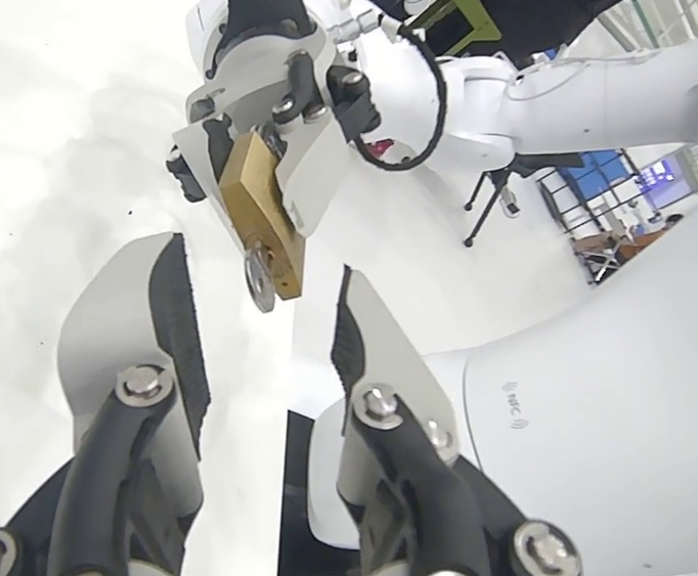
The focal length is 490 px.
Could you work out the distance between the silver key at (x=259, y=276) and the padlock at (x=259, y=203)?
0.023 metres
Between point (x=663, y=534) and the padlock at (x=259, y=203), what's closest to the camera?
the padlock at (x=259, y=203)
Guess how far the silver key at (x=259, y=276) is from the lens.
0.147 metres
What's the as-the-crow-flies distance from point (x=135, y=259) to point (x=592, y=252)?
5.836 metres
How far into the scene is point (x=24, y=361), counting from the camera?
0.233 metres
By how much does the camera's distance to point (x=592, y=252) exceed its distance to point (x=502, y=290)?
1.821 metres
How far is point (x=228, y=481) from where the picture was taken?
0.303 metres
